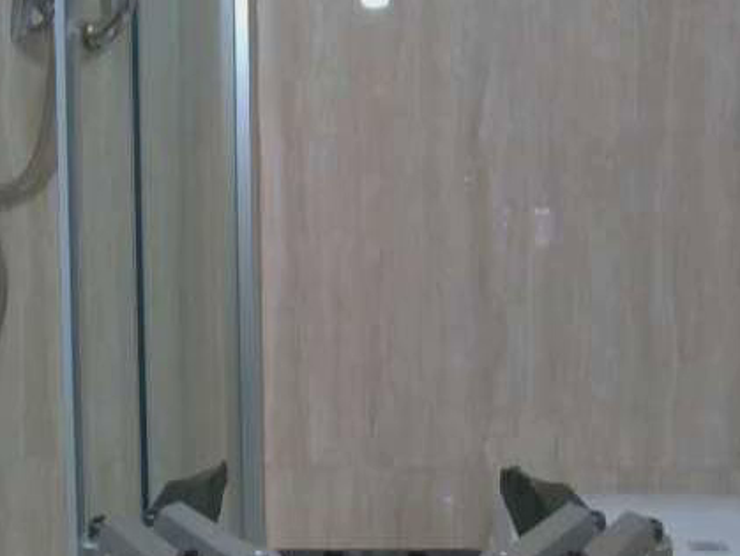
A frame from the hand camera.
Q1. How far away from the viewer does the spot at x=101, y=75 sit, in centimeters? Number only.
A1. 50.8

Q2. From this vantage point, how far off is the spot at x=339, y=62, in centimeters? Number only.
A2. 92.2

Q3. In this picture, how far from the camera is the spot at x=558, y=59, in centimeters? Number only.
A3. 90.5

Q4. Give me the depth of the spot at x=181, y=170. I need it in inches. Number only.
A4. 26.4

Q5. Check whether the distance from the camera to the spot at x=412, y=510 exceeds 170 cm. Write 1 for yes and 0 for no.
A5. 0

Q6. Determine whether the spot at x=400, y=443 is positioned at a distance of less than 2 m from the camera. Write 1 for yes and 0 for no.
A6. 1

